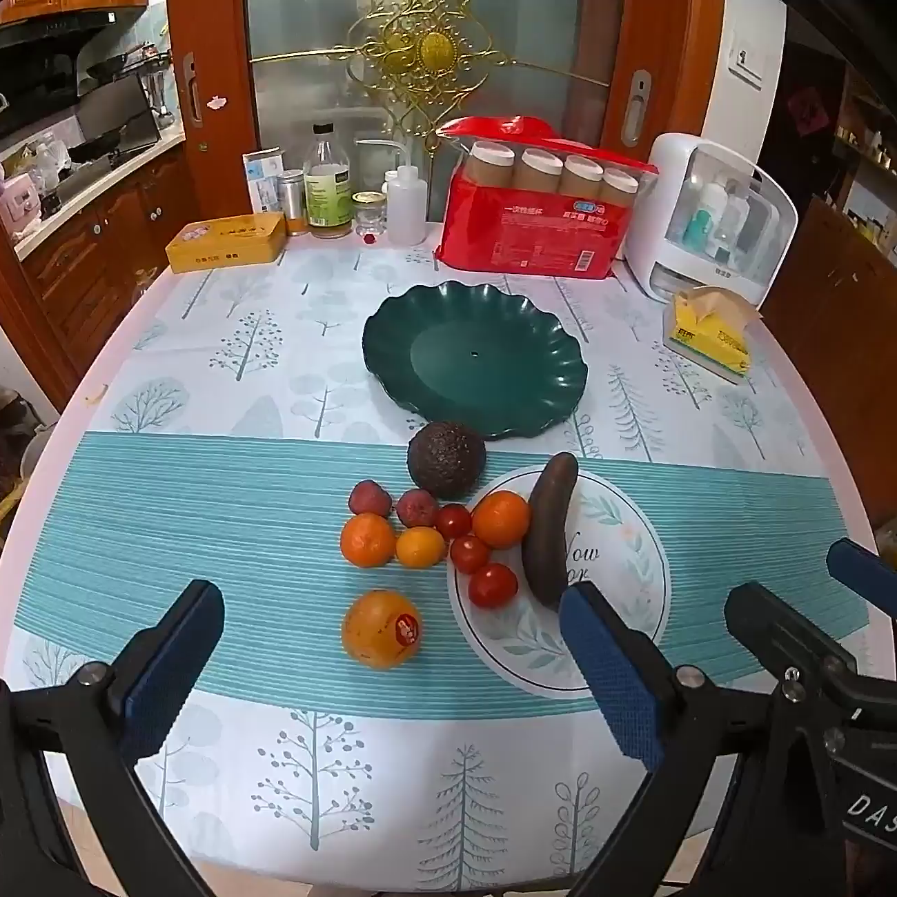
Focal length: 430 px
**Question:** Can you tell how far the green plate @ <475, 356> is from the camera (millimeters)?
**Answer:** 441 mm

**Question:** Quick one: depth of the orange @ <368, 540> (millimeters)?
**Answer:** 294 mm

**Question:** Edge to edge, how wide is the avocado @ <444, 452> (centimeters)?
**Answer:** 6.0 cm

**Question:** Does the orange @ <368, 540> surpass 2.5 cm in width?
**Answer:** yes

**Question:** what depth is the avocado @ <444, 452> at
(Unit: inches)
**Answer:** 12.3 in

